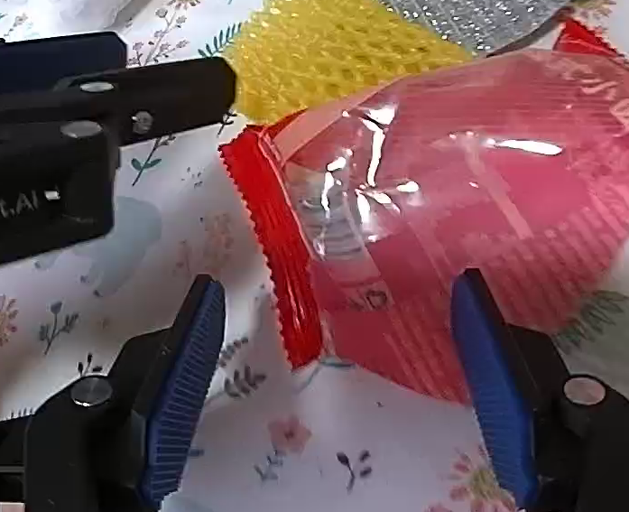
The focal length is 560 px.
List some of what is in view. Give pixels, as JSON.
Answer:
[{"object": "red wrapper", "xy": [478, 180]}]

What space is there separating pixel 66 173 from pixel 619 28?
0.601 feet

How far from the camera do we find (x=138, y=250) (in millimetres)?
180

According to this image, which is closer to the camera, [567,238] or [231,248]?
[567,238]

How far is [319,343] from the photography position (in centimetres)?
11.9

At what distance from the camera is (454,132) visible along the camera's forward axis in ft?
0.39

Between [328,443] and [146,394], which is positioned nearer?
[146,394]

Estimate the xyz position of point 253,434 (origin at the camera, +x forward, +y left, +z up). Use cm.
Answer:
(14.6, 1.7, -4.9)

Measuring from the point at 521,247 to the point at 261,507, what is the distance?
0.322ft

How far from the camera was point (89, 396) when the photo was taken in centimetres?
8.1

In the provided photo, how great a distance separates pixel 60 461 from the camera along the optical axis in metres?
0.07

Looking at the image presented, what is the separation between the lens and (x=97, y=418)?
0.08 meters

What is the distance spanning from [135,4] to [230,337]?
17.4cm

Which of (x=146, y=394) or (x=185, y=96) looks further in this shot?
(x=185, y=96)

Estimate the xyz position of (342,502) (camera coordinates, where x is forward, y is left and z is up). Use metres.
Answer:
(0.133, -0.006, -0.064)

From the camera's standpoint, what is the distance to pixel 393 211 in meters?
0.13

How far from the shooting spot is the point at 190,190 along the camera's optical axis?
0.18 meters

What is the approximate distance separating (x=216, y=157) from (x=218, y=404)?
8.4cm
